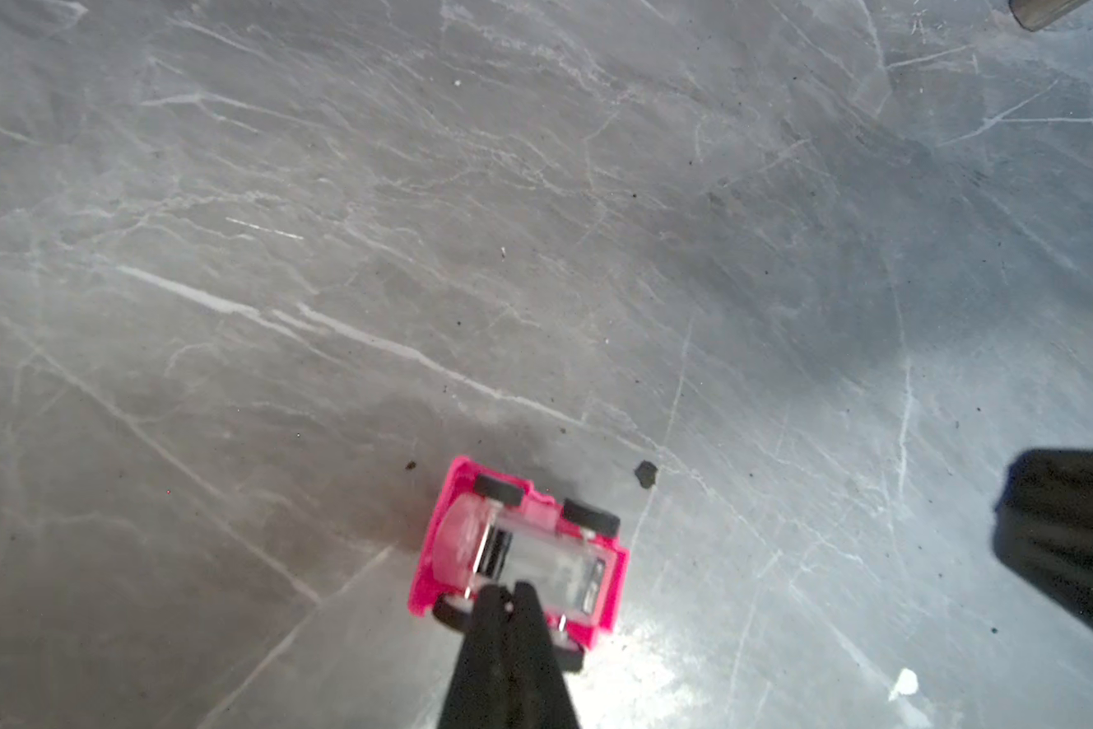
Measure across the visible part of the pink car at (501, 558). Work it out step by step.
Real size ≈ 4.5 cm
Endpoints: (427, 531), (620, 601)
Size in the image = sqrt((620 - 427)^2 + (601 - 531)^2) = 205 px
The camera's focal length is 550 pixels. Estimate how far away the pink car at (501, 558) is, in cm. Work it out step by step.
Distance from the camera = focal length * real size / size in the image = 550 * 4.5 / 205 = 12.1 cm
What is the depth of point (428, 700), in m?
0.13
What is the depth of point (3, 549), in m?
0.11
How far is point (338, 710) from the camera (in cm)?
12.6
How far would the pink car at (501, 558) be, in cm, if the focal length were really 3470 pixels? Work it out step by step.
Distance from the camera = focal length * real size / size in the image = 3470 * 4.5 / 205 = 76.2 cm
